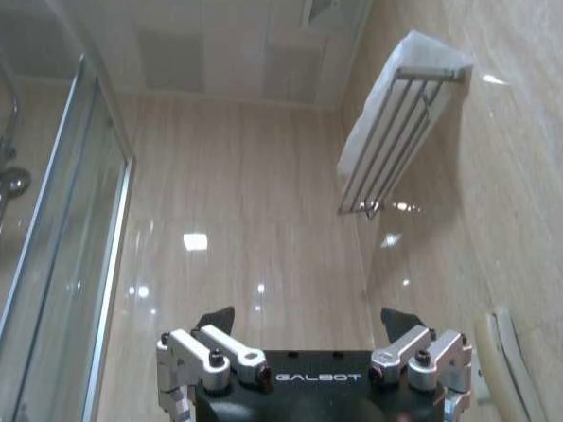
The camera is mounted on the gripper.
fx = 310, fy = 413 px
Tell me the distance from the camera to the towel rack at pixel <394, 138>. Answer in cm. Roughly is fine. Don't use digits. Ninety-eight centimetres
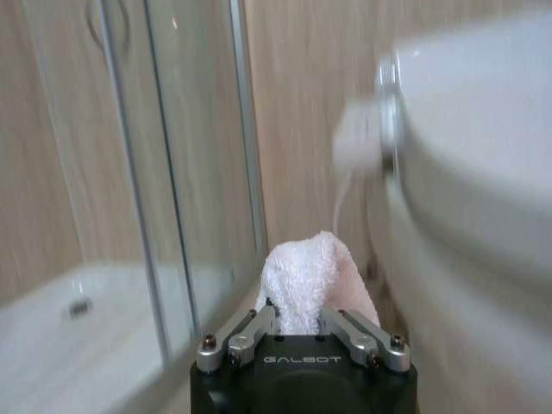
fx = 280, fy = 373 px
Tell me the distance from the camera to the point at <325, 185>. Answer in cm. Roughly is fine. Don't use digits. Eighty-four centimetres
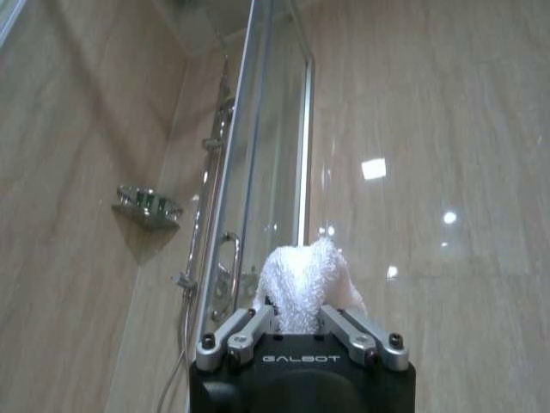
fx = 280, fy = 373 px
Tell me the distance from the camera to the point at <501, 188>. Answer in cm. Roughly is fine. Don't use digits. Eighty-six centimetres
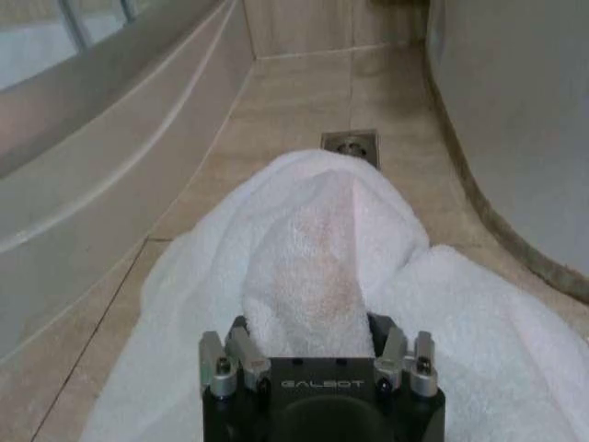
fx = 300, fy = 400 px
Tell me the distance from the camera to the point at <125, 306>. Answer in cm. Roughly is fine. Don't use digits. Forty centimetres
